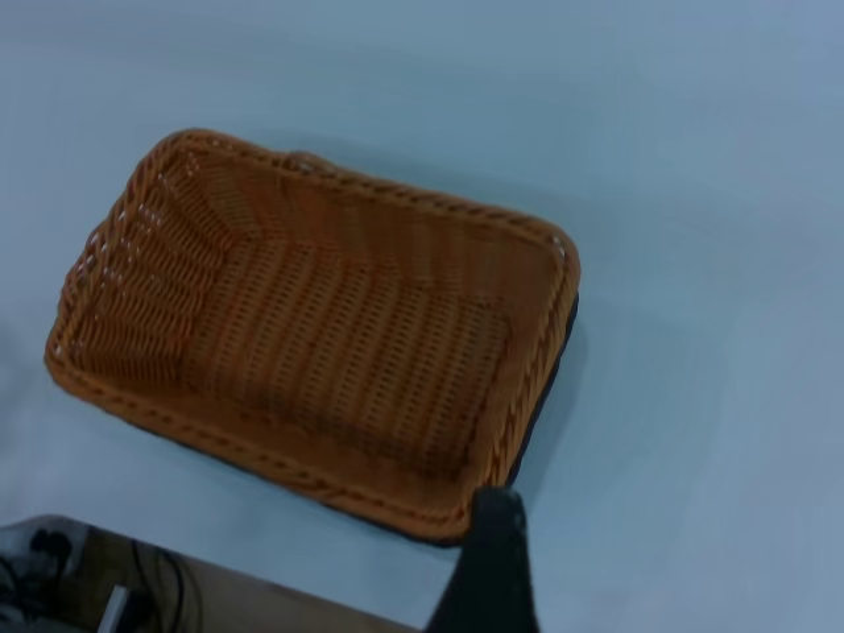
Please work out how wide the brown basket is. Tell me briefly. The brown basket measures 7.9 inches across.
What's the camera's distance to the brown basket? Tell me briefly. From the viewpoint of this photo, the brown basket is 23.4 inches away.
